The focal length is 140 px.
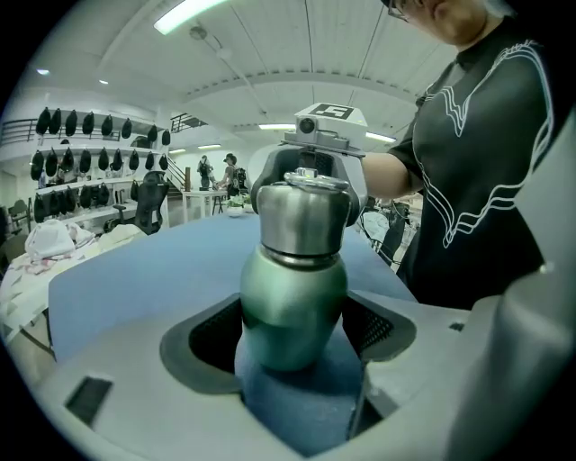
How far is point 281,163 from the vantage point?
13.3cm

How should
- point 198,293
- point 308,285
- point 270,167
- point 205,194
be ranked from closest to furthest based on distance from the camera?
point 308,285, point 270,167, point 198,293, point 205,194

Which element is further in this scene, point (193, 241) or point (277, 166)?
point (193, 241)

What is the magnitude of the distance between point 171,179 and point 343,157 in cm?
704.0

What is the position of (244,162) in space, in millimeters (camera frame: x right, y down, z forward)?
(-1756, -2493, 4705)

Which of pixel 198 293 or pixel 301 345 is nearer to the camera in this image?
pixel 301 345

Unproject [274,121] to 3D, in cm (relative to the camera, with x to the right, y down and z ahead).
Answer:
(-46.6, -299.8, 320.2)

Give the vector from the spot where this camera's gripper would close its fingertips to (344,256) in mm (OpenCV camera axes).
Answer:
(118, 13, 194)

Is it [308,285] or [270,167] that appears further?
[270,167]

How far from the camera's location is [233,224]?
449 millimetres

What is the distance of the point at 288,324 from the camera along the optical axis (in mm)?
68

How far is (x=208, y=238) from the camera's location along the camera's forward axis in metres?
0.32

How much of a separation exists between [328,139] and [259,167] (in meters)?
0.09

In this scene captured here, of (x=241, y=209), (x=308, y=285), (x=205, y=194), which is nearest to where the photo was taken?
(x=308, y=285)

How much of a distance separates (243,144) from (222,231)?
18.123ft

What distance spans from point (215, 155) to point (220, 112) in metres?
2.34

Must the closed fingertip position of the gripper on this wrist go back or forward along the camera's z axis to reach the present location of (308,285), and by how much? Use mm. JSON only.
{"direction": "back", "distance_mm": 39}

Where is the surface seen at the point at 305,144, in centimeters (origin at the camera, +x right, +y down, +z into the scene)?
(1.7, -9.7, 14.2)

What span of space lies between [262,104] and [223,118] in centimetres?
138.2

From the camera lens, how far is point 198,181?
15.914 ft

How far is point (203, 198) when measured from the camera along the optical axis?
2118 millimetres

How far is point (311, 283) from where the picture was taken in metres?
0.07

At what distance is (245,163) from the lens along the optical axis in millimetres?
4712

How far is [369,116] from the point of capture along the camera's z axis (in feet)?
7.43

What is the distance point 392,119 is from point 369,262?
3.69 meters

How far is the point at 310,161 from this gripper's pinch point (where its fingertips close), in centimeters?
14.2

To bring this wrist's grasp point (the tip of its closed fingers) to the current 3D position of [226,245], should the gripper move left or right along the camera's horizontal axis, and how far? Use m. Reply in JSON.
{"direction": "left", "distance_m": 0.157}
